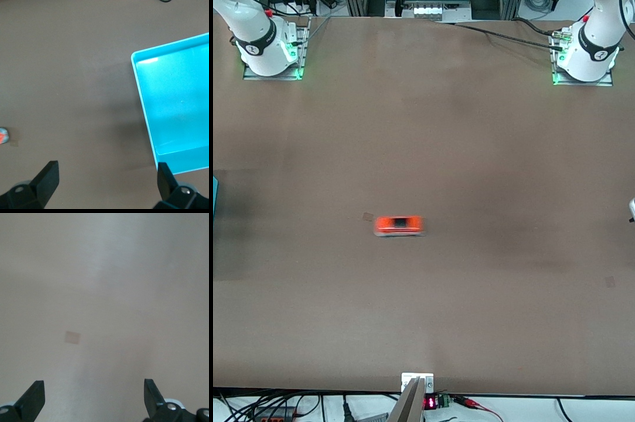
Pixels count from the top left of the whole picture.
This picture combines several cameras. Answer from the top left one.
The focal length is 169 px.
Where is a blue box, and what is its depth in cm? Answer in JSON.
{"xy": [189, 100], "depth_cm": 49.2}
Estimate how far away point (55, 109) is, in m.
0.529
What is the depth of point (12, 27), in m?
0.503
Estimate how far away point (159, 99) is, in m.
0.498
